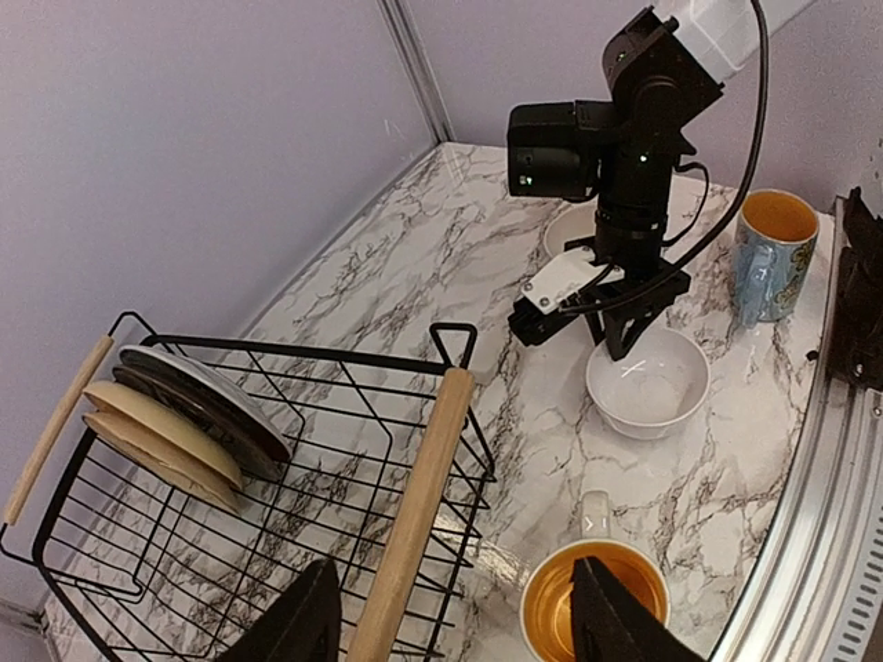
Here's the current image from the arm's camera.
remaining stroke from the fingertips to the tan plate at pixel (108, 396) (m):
0.221
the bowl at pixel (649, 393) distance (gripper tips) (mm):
376
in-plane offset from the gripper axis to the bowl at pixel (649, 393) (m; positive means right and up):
[0.189, -0.130]
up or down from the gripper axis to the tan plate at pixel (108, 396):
down
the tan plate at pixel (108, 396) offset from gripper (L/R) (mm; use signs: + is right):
-304
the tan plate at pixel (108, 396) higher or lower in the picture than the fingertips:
higher
